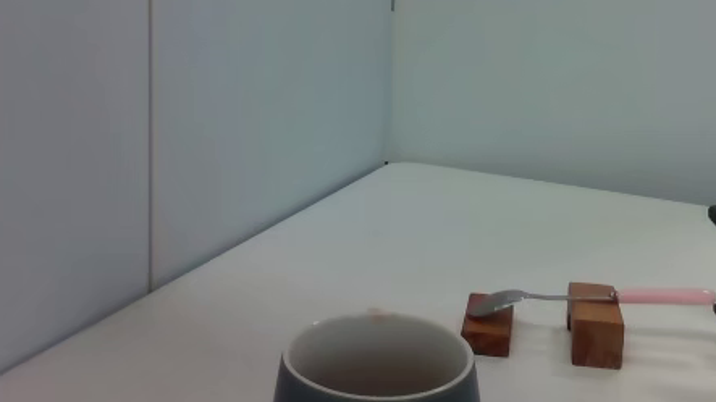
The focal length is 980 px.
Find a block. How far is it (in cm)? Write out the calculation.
Pixel: (487, 335)
Edges: (464, 322), (512, 328)
Size in the image = √((512 − 464)² + (328 − 322)²) = 48 px
True size ≈ 2.9 cm
Distance from the camera = focal length × true size ÷ size in the image = 980 × 2.9 ÷ 48 = 59.2 cm
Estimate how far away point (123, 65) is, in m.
0.629
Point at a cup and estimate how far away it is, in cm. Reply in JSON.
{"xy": [375, 399], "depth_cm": 35.5}
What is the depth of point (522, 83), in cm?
101.3
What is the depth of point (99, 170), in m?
0.619
